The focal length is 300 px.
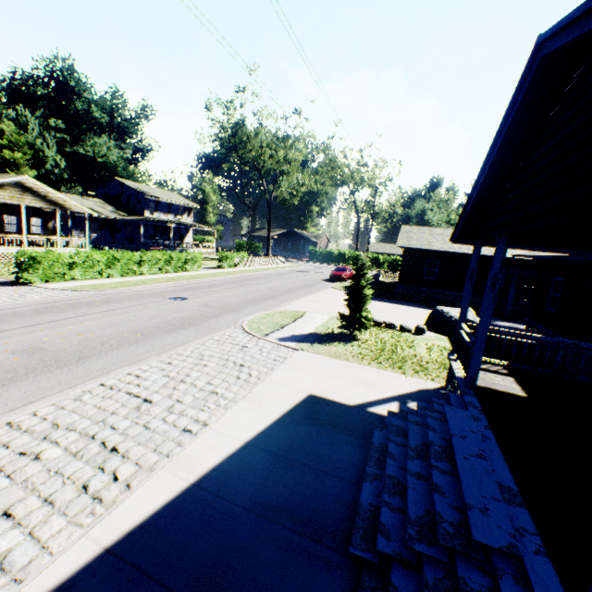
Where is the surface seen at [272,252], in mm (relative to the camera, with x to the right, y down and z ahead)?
(-5922, -10799, 74312)

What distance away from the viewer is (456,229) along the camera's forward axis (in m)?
8.50

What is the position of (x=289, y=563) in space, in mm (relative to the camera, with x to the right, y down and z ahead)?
(-75, 3345, 3697)

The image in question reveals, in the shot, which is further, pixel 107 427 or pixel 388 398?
pixel 388 398

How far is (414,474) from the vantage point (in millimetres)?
4469

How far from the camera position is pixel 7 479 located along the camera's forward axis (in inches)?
171

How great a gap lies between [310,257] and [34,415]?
60.6 meters

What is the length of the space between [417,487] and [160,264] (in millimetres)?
24628

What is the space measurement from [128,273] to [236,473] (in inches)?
906

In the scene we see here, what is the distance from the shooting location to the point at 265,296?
20328mm

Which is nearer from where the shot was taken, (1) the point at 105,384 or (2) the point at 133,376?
(1) the point at 105,384

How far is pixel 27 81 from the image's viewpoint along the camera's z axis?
47688 mm

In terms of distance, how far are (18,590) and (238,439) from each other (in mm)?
3260

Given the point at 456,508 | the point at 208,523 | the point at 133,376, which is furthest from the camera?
the point at 133,376

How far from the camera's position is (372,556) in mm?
3600

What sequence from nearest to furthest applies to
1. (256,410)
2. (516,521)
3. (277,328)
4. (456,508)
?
(516,521) < (456,508) < (256,410) < (277,328)

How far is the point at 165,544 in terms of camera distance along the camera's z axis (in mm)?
3768

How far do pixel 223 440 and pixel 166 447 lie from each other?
1026mm

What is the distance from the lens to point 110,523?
13.0ft

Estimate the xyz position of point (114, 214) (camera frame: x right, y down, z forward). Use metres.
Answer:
(-23.62, -10.64, 38.47)

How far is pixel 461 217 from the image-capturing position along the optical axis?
7852mm

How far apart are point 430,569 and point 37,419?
698cm

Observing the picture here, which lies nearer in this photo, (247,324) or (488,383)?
(488,383)
